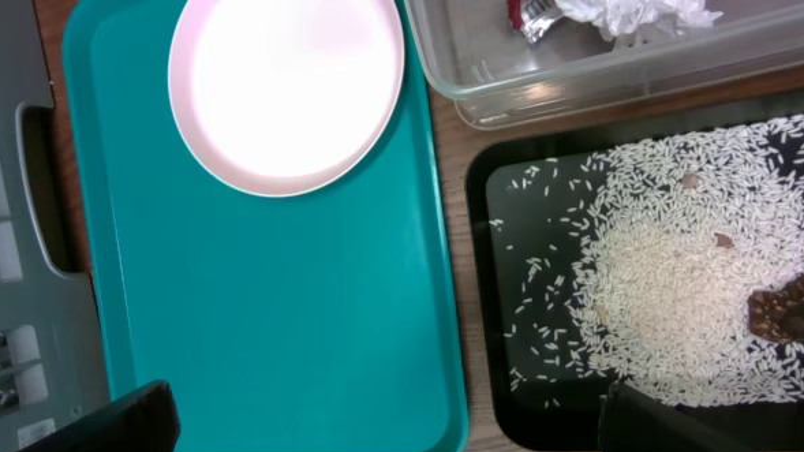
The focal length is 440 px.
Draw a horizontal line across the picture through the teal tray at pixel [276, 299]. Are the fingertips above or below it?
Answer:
The fingertips appear below the teal tray at pixel [276, 299] in the picture.
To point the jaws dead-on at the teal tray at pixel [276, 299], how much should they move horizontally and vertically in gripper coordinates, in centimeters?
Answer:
In the gripper's frame, pointing the fingers straight at the teal tray at pixel [276, 299] calls for a shift of 8.8 centimetres to the left and 11.3 centimetres down.
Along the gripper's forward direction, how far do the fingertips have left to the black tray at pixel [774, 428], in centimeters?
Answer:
To be level with the black tray at pixel [774, 428], the gripper must still advance 12.3 centimetres.
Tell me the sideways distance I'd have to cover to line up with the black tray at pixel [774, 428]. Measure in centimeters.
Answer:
The lateral shift required before the jaws line up with the black tray at pixel [774, 428] is 23.1 centimetres to the right.
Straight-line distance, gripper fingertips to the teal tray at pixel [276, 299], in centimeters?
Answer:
Right now, the teal tray at pixel [276, 299] is 26.8 centimetres from the gripper tips.
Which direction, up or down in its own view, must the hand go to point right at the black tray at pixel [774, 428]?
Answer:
From the wrist cam's viewpoint, getting the tool on the black tray at pixel [774, 428] means going down.
